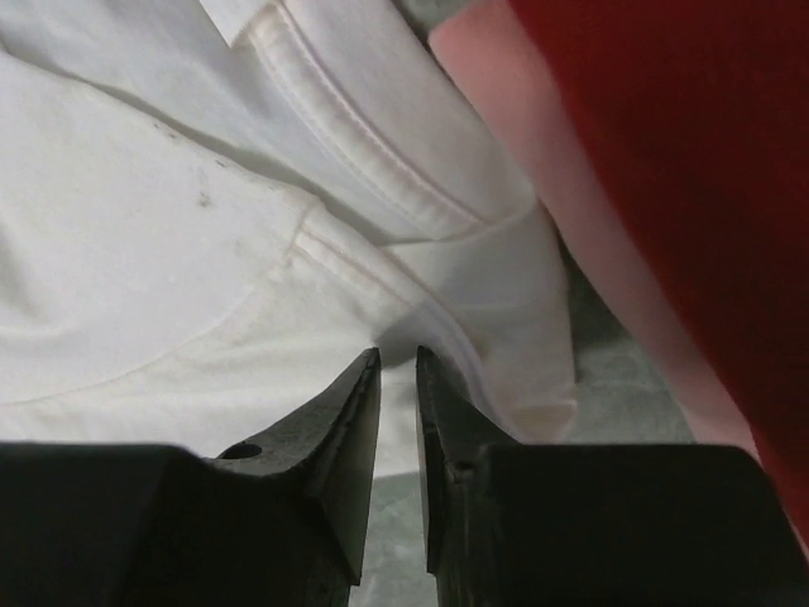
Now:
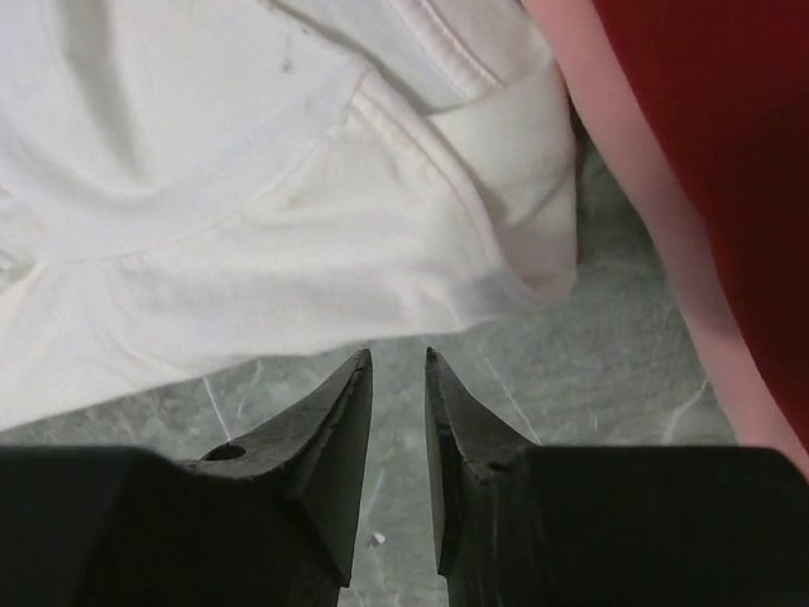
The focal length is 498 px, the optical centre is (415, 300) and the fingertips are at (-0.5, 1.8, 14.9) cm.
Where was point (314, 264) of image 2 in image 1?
[273, 401]
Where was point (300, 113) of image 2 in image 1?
[230, 254]
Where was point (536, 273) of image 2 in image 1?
[533, 406]
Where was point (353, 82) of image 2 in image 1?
[293, 221]
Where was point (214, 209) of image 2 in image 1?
[140, 351]
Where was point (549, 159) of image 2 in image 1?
[539, 295]
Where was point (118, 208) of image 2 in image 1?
[19, 351]
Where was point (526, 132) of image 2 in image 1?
[513, 269]
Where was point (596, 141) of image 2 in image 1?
[591, 279]
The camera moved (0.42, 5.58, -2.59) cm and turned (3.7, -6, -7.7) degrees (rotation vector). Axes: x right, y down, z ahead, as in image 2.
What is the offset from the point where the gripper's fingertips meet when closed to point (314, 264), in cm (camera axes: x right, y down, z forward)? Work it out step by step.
Same point in image 1: (273, 401)
Lens distortion: small
With the camera's turn undone = (273, 401) rotated by (-3.7, 6, 7.7) degrees = (312, 415)
Disparity in y = 415 - 264 = 151 px
Pixels from centre = 415 - 300 = 115 px
Depth = (focal length * move down - pixels from centre * move ahead) / disparity = (498 * 5.58 - 115 * (-2.59)) / 151 = (2778.84 - (-297.85)) / 151 = 3076.69 / 151 = 20.4 cm
Right of the camera = (x - centre x) * depth / focal length = (314 - 415) * 20.4 / 498 = -4.1 cm
Down from the camera = (y - centre y) * depth / focal length = (264 - 300) * 20.4 / 498 = -1.5 cm
From the fingertips = (right, down, depth) - fingertips = (-4.1, -1.5, 20.4) - (-0.5, 1.8, 14.9) = (-3.6, -3.3, 5.5) cm
If I closed now, would that point be between the fingertips? no
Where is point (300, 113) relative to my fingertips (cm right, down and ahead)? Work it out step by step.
Same point in image 1: (230, 254)
Lens distortion: small
With the camera's turn undone = (230, 254) rotated by (-3.7, 6, 7.7) degrees = (293, 267)
Disparity in y = 267 - 113 = 154 px
Pixels from centre = 267 - 300 = -33 px
Depth = (focal length * move down - pixels from centre * move ahead) / disparity = (498 * 5.58 - (-33) * (-2.59)) / 154 = (2778.84 - 85.47) / 154 = 2693.37 / 154 = 17.5 cm
Right of the camera = (x - centre x) * depth / focal length = (300 - 415) * 17.5 / 498 = -4.0 cm
Down from the camera = (y - centre y) * depth / focal length = (113 - 300) * 17.5 / 498 = -6.6 cm
From the fingertips = (right, down, depth) - fingertips = (-4.0, -6.6, 17.5) - (-0.5, 1.8, 14.9) = (-3.5, -8.4, 2.6) cm
If I closed now, would that point be between the fingertips? no
